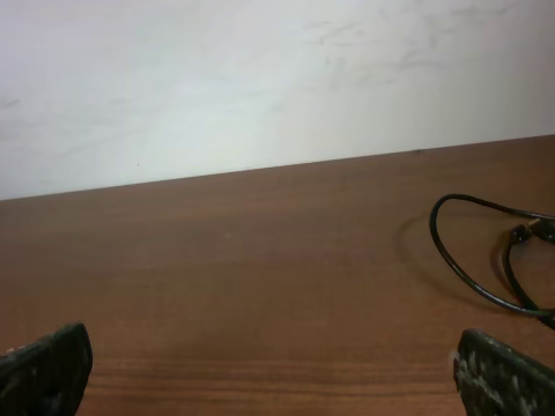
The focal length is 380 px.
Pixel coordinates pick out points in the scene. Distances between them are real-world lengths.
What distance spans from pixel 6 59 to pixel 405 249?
65.9 cm

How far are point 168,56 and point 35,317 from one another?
0.40 metres

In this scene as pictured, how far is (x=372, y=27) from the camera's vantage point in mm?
519

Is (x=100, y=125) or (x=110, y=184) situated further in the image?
(x=110, y=184)

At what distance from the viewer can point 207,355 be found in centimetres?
31.2

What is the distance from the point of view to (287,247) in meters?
0.43

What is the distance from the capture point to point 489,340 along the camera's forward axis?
8.3 cm

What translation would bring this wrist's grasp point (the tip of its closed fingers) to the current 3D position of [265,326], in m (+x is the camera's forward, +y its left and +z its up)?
(0.235, 0.010, -0.069)

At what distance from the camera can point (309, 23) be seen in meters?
0.53

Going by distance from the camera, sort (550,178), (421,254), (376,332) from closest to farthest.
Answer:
(376,332), (421,254), (550,178)

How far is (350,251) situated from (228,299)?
138 millimetres

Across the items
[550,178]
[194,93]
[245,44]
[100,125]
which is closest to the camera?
[550,178]

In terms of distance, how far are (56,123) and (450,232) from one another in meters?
0.63

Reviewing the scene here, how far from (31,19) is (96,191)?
0.28 m

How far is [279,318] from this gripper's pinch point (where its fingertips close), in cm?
24.9

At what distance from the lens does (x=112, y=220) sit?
0.56 meters

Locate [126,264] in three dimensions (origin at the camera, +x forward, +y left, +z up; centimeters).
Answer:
(45.2, 18.2, -6.8)

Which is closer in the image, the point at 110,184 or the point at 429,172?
the point at 429,172

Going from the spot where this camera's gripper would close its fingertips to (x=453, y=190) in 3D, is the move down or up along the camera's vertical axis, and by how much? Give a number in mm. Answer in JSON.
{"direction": "up", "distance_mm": 58}

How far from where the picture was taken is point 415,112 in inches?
22.56

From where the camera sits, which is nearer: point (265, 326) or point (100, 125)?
point (265, 326)

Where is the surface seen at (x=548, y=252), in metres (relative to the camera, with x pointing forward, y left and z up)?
(0.351, -0.255, -0.042)

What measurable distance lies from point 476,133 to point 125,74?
555 mm

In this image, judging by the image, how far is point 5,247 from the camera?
542mm

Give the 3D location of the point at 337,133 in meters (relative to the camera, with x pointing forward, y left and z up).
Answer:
(0.601, -0.095, 0.119)

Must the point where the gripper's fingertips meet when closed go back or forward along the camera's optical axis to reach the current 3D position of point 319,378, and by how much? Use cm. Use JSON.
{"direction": "forward", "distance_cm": 18.2}

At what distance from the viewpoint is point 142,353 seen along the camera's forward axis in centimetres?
32.7
